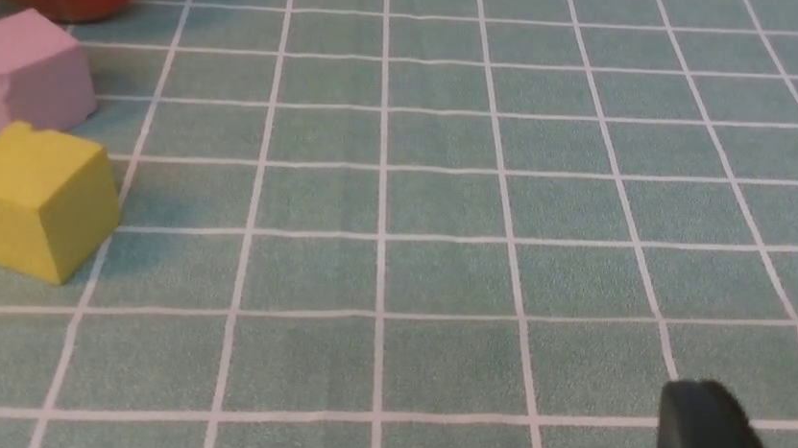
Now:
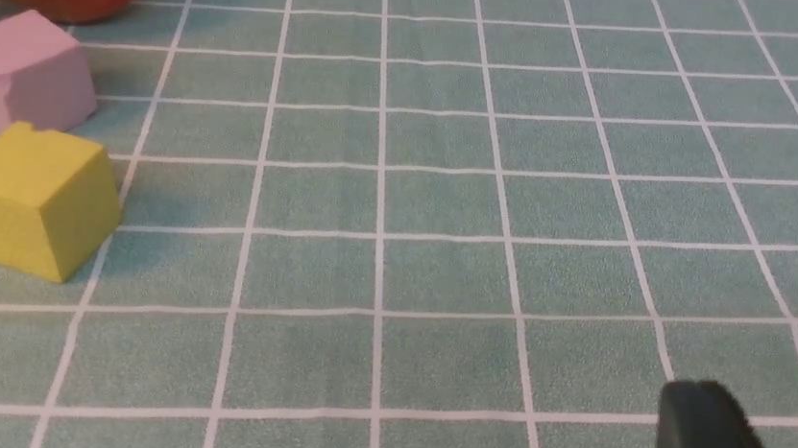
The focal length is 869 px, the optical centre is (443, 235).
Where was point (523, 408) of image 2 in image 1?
[527, 411]
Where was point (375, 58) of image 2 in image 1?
[377, 57]
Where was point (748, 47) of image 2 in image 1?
[753, 46]
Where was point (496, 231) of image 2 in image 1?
[499, 232]
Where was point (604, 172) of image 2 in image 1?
[608, 172]
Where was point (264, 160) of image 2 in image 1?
[265, 160]
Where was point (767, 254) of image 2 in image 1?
[773, 255]
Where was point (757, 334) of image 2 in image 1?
[762, 336]
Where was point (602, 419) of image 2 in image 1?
[606, 423]
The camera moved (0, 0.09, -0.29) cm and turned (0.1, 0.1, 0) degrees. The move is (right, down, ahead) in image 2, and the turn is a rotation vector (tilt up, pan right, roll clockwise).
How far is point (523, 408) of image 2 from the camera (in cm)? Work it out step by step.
Match in image 1: (527, 411)
Lens distortion: small
With the camera's turn undone = (527, 411) rotated by (-0.1, -0.1, 0) degrees = (525, 413)
Disparity in y = 413 - 408 = 5 px, too small to triangulate
Estimated depth ≈ 27.0 cm
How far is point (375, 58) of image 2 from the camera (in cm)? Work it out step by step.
Match in image 1: (377, 57)
Lens distortion: small
With the camera's turn undone = (377, 57) rotated by (-0.1, -0.1, 0) degrees = (375, 59)
Disparity in y = 59 - 58 = 1 px, too small to triangulate
Estimated depth ≈ 40.6 cm
